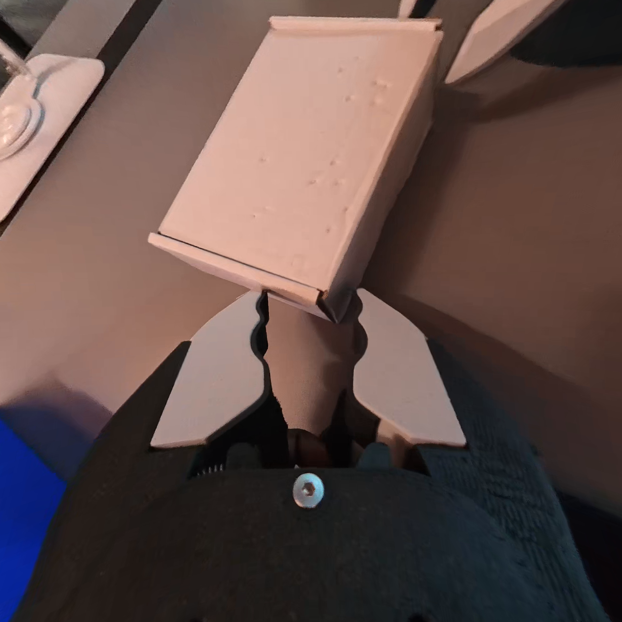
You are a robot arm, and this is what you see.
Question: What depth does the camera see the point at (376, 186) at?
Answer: That's 12.0 cm.

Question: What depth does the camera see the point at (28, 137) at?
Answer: That's 28.9 cm.

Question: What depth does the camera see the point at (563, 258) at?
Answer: That's 13.9 cm.

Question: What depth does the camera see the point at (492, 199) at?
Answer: That's 15.5 cm.

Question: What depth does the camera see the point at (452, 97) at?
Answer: That's 17.9 cm.

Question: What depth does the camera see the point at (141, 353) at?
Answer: That's 18.9 cm.

